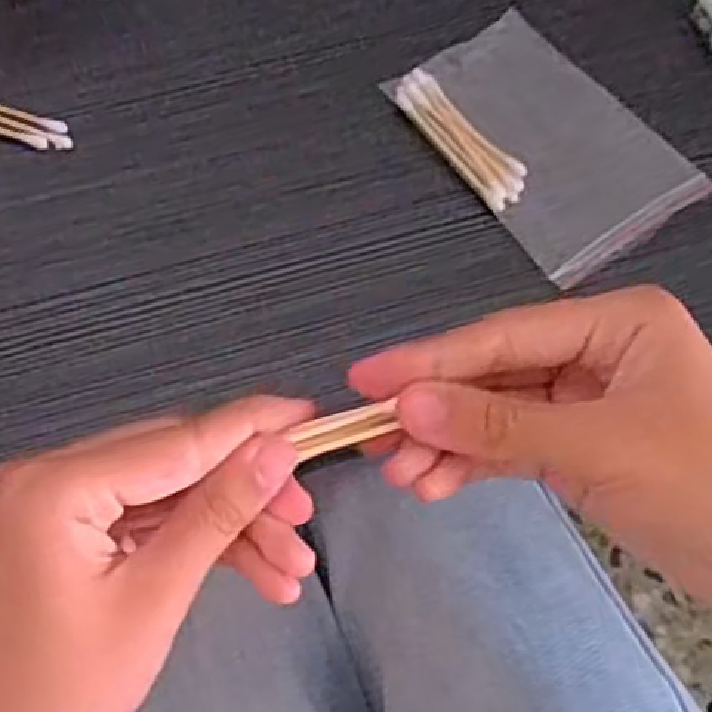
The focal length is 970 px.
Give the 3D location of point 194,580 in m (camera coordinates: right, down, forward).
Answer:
(-0.043, 0.061, 0.257)

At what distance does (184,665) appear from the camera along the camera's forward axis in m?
0.35

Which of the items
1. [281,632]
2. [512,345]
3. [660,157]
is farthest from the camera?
[660,157]

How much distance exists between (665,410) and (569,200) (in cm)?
17.9

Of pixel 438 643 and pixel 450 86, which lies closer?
pixel 438 643

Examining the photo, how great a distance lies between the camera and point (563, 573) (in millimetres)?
381

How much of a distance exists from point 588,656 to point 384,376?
0.541 ft

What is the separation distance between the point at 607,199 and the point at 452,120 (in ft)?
0.24

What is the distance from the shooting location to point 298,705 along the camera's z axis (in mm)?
362

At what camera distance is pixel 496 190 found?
41.2cm

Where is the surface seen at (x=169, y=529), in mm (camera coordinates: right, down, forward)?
(-49, 46, 253)

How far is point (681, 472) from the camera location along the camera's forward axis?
0.26m

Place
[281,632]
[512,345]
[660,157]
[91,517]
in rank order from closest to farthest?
[91,517] → [512,345] → [281,632] → [660,157]

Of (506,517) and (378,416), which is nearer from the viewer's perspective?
(378,416)

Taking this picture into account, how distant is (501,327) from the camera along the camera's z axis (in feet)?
0.89

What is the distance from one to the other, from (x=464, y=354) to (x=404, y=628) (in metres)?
0.15

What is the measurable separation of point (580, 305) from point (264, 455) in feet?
0.32

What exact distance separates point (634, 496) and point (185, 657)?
18.1cm

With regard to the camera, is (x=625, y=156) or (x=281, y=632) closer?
(x=281, y=632)

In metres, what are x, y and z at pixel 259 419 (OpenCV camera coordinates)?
(-0.027, 0.018, 0.270)

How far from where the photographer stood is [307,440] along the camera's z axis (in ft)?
0.89

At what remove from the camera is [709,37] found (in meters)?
0.45

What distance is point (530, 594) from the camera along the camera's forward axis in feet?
1.22
